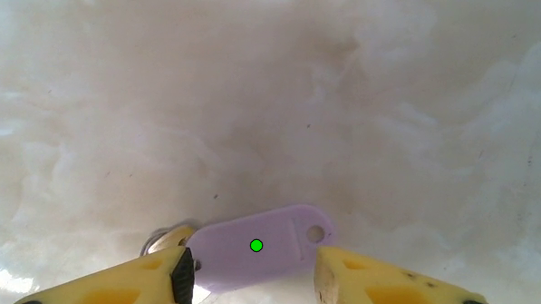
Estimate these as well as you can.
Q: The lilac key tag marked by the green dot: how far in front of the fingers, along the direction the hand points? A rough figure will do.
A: 2 centimeters
